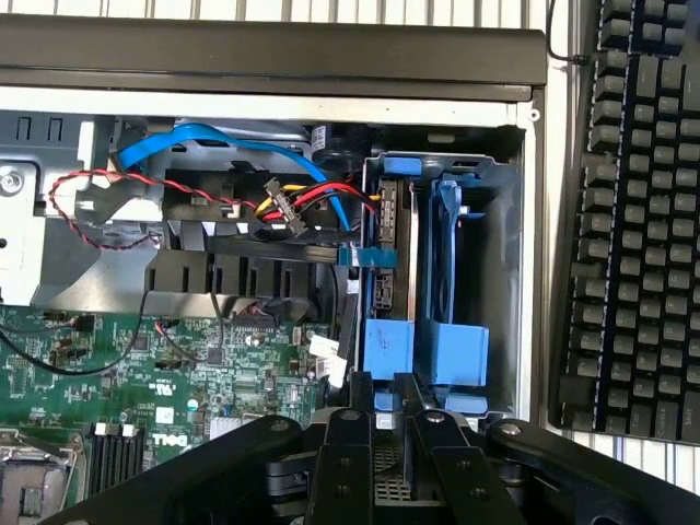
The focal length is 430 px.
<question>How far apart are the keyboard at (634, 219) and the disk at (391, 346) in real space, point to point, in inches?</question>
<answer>about 9.5 inches</answer>
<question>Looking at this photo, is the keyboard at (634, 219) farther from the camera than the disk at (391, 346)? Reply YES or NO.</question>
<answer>YES</answer>
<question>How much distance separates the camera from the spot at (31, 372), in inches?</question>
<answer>about 13.2 inches</answer>
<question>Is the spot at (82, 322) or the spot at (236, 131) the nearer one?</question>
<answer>the spot at (236, 131)</answer>
